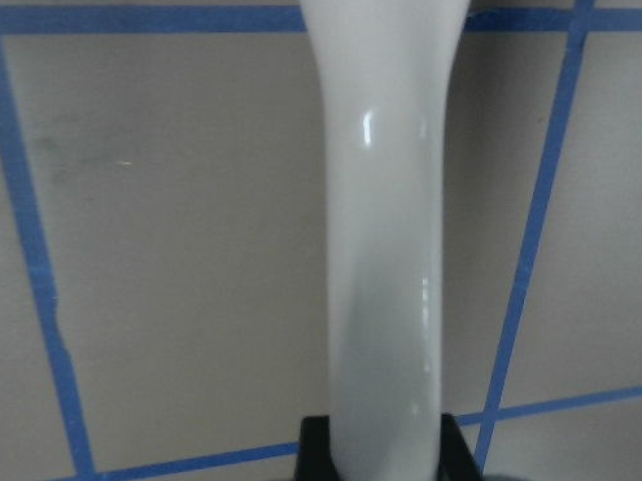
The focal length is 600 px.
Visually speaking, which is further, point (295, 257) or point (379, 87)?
point (295, 257)

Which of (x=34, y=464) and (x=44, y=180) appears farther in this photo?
(x=34, y=464)

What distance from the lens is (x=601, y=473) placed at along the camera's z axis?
0.440 metres

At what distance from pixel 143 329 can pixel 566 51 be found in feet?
0.767

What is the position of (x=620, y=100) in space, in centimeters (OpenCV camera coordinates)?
(14.3, -6.7, 28.4)

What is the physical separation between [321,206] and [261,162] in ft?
0.118

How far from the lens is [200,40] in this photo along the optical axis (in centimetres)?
23.1

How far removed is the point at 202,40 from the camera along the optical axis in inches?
9.09

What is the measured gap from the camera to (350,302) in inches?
4.59

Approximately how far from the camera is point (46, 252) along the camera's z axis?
0.260 meters

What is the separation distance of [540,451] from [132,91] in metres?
0.349

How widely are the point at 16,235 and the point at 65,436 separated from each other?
0.389ft

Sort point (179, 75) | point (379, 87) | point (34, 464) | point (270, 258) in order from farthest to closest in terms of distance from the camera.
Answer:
point (34, 464) > point (270, 258) > point (179, 75) > point (379, 87)

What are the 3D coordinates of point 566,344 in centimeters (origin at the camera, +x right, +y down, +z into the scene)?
(14.8, 6.3, 36.2)

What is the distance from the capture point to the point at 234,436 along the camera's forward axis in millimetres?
339

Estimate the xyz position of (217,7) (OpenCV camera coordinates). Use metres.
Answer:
(-0.039, -0.088, 0.226)

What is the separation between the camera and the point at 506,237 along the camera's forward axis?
31.1 cm

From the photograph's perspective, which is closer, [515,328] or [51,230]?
[51,230]

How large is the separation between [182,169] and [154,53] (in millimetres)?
48

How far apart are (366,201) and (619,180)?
0.246m

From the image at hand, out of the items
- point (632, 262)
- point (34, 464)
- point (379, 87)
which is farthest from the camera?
point (632, 262)

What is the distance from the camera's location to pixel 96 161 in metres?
0.245

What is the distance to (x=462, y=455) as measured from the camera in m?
0.135
